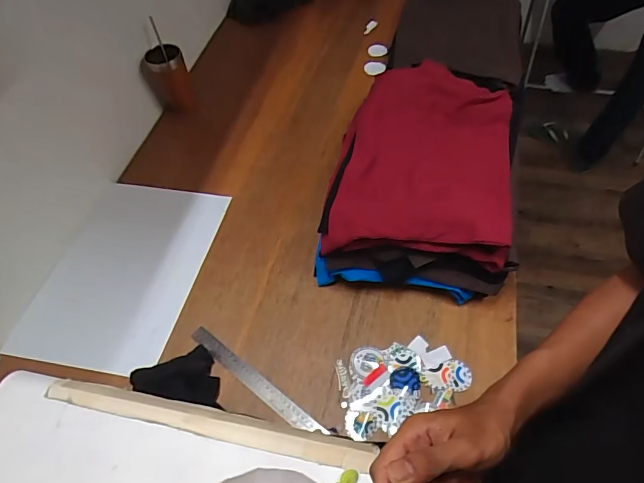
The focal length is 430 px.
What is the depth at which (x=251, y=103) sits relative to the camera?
122.4cm

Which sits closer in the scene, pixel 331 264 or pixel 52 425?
pixel 52 425

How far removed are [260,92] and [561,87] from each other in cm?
174.1

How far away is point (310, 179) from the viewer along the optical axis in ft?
3.21

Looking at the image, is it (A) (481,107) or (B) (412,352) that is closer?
(B) (412,352)

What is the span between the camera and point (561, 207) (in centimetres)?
185.5

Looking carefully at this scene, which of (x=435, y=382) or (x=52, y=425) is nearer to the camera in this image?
(x=52, y=425)

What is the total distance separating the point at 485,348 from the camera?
709 millimetres

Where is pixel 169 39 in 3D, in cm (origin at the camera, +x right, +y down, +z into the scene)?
(-60.5, -81.6, 184.7)

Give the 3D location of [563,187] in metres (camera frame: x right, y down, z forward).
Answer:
(1.145, -0.257, 1.929)

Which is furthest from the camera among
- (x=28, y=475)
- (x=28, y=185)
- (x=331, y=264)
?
(x=28, y=185)

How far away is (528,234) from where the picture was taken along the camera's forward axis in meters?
1.77

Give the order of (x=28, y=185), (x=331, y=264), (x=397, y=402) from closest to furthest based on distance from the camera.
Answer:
(x=397, y=402) < (x=331, y=264) < (x=28, y=185)

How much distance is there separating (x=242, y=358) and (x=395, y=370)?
268 millimetres

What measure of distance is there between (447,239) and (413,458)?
45.8 centimetres

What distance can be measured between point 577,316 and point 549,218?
163.7 cm

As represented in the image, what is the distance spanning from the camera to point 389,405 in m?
0.67

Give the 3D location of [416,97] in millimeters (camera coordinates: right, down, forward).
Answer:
(211, -316, 940)

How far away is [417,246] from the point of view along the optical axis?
0.72 metres

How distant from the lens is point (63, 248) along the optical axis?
96.6cm

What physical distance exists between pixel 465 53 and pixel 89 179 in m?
1.20

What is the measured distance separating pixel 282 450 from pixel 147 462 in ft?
0.52

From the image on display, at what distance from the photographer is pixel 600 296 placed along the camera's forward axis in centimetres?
40.3
